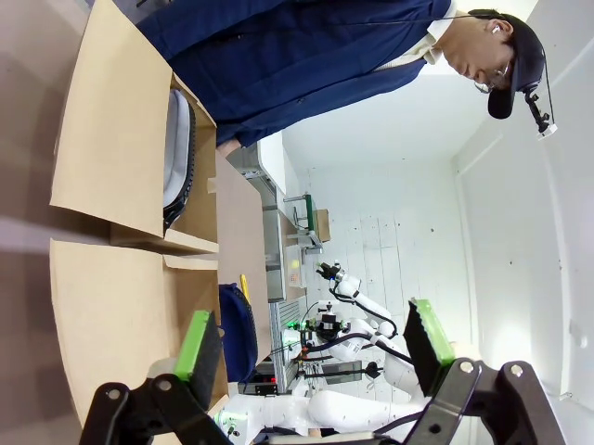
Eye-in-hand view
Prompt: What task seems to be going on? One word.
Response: Packing

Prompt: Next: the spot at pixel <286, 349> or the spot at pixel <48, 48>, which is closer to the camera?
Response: spot at pixel <48, 48>

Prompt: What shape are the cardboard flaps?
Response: The cardboard flaps are roughly rectangular.

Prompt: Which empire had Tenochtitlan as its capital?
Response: The Aztec Empire

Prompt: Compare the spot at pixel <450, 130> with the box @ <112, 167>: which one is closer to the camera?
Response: box @ <112, 167>

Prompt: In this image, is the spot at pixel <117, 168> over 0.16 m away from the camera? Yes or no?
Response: Yes.

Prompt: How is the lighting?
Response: Bright indoor lighting

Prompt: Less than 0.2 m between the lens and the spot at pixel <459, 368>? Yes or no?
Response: Yes.

